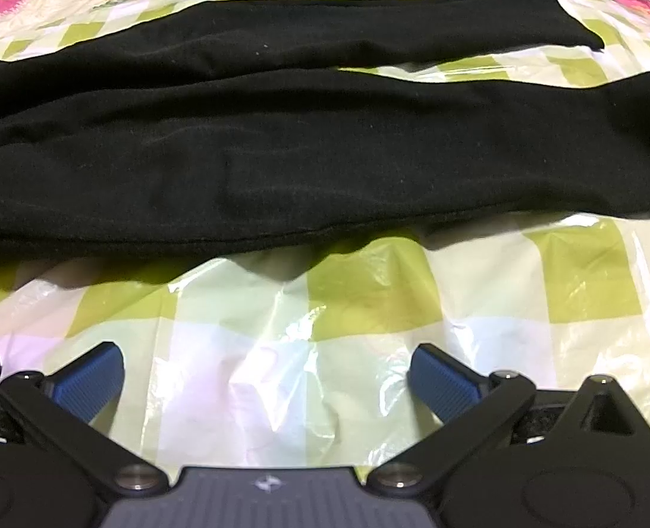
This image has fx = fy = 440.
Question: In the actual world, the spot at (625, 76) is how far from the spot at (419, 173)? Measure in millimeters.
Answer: 270 mm

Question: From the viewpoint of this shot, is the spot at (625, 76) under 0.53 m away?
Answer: Yes

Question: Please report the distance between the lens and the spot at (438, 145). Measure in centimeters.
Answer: 27.2 cm

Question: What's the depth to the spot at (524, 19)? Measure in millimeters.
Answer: 377 mm

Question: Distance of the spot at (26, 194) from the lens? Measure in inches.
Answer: 9.2 in

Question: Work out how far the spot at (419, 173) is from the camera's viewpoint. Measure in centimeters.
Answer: 25.1 cm

